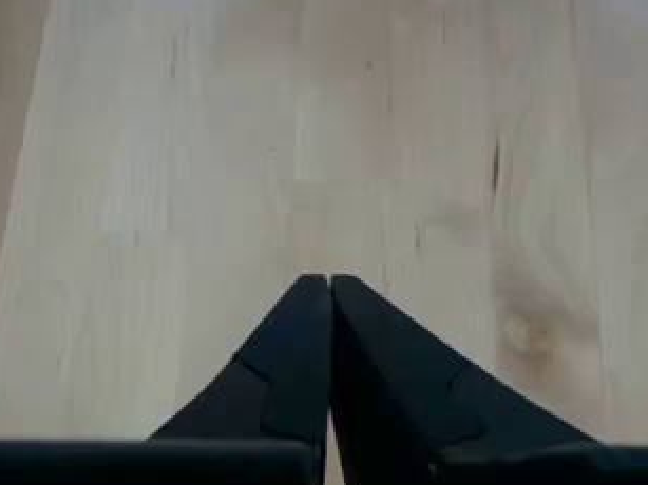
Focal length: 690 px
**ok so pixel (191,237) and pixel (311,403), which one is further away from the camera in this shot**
pixel (191,237)

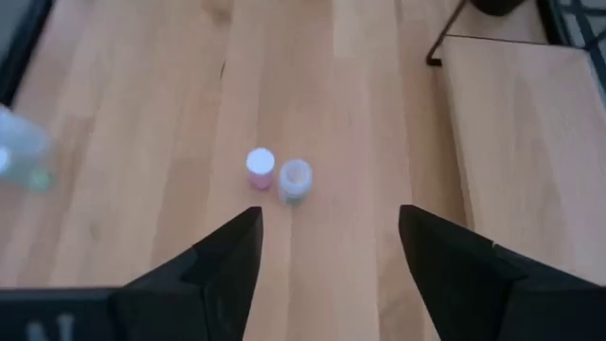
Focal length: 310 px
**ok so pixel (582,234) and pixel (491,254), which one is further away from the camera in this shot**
pixel (582,234)

